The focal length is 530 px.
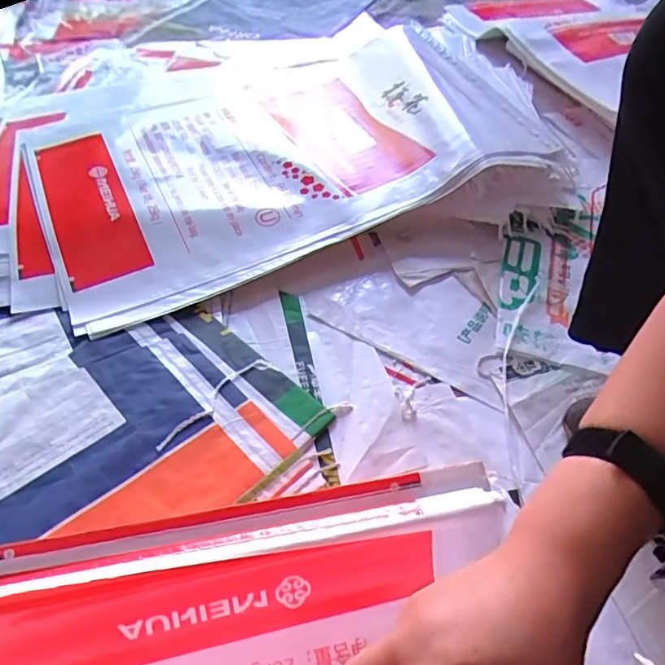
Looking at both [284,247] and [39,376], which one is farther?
[284,247]

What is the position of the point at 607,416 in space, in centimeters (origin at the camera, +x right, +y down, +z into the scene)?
(16.8, 5.2, 32.6)

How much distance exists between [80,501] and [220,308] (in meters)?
0.319

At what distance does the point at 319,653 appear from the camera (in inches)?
17.43

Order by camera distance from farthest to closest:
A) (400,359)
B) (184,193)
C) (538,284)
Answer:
(184,193) → (538,284) → (400,359)

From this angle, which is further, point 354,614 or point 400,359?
point 400,359

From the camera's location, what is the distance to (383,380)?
0.678m

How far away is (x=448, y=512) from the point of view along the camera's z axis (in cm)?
46.8

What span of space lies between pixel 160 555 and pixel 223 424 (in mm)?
206

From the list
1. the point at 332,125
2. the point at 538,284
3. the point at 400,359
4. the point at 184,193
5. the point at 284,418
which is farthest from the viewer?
the point at 332,125

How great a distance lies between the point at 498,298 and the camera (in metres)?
0.791

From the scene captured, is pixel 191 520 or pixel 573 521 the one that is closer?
pixel 573 521

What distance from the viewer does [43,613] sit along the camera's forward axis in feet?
1.320

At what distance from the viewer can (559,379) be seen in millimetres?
679

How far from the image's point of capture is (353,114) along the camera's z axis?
3.406ft

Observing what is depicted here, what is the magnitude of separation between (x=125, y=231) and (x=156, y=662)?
619mm

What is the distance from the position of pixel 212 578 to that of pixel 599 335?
0.439 metres

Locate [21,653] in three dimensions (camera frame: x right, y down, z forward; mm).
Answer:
(-233, 241, 398)

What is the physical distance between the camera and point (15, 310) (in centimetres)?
74.8

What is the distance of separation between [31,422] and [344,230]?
495 millimetres

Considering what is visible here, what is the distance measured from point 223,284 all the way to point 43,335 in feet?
0.821

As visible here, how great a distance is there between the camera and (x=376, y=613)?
458 mm

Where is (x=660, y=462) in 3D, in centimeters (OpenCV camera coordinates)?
(18.5, 7.3, 29.9)
